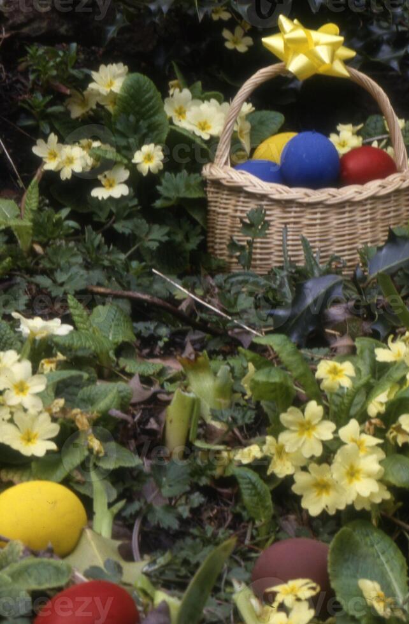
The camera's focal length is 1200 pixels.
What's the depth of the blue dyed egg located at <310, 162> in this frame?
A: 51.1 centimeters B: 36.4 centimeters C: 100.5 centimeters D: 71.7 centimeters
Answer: C
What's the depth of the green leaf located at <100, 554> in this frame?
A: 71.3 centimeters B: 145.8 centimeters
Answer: A
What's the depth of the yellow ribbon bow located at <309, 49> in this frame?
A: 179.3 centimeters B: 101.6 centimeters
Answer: B
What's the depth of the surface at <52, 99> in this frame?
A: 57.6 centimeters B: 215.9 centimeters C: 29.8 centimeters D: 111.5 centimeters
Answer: D
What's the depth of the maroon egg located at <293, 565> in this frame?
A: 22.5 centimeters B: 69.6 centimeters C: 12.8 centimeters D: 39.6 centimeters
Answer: B
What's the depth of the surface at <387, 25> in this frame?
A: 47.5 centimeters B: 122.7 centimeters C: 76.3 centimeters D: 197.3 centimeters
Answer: B
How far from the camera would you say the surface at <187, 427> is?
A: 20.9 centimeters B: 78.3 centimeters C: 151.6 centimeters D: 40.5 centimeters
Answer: B
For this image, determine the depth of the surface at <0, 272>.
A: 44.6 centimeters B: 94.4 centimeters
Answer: B
